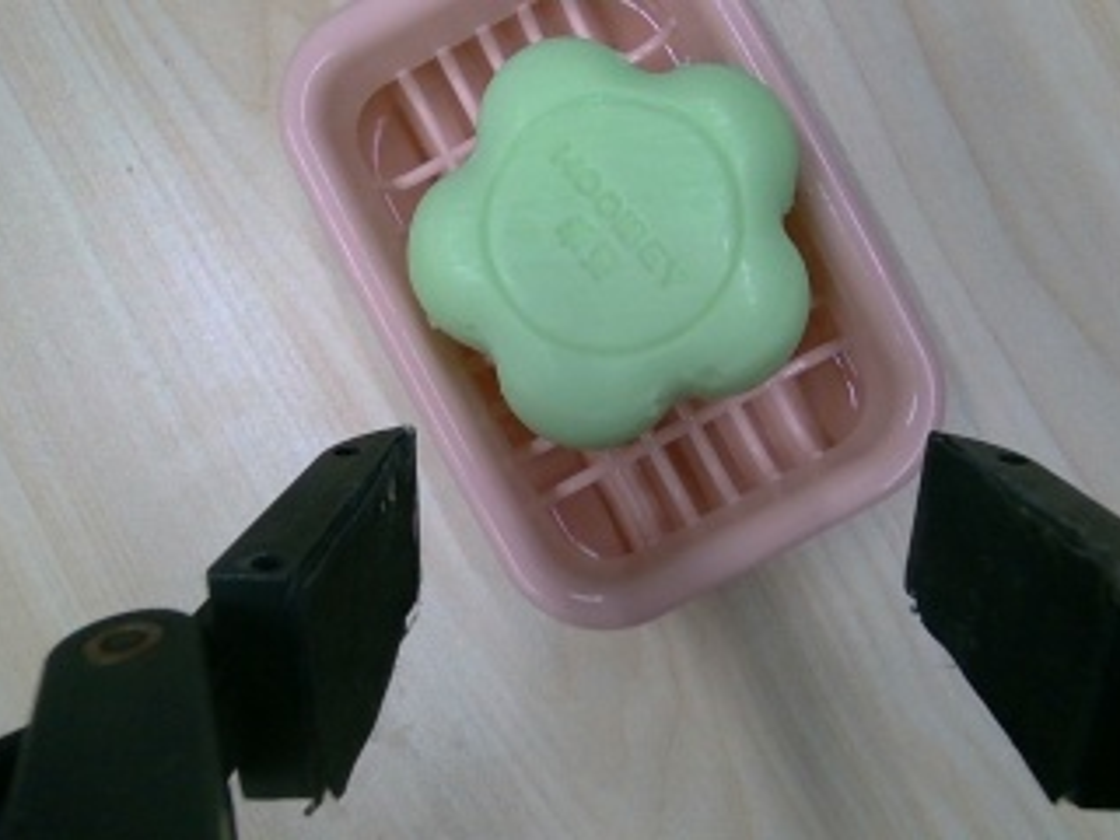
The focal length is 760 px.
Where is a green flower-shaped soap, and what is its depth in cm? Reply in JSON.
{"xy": [610, 264], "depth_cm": 11.3}
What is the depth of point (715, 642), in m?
0.165
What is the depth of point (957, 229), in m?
0.162
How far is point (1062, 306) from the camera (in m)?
0.161
